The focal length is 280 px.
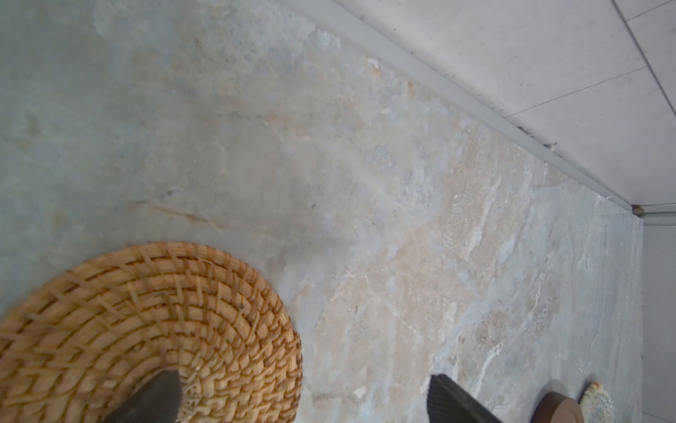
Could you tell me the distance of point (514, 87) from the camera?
0.257 metres

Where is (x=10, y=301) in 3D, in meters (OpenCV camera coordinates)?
(-0.097, 0.025, 0.070)

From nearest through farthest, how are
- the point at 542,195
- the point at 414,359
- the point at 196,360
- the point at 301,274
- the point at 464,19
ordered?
1. the point at 196,360
2. the point at 301,274
3. the point at 414,359
4. the point at 464,19
5. the point at 542,195

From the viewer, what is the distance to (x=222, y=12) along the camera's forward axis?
0.114 metres

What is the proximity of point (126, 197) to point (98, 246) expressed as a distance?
1.7cm

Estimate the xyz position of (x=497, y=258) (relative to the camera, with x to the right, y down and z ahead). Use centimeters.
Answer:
(12.6, 3.6, 24.0)

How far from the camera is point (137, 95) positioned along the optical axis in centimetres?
9.4

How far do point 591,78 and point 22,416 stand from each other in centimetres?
36.5

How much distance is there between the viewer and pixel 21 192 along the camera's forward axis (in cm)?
7.3

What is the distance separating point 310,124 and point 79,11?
3.57 inches

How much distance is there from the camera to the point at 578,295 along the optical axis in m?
0.346

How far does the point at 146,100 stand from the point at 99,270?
57 millimetres

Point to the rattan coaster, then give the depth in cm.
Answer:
(126, 349), 8.3 cm

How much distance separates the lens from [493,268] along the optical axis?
23.5cm

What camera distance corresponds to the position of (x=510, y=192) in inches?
10.11

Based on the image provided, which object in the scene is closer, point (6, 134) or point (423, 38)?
point (6, 134)

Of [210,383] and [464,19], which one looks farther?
[464,19]

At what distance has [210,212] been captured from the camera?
10.6cm
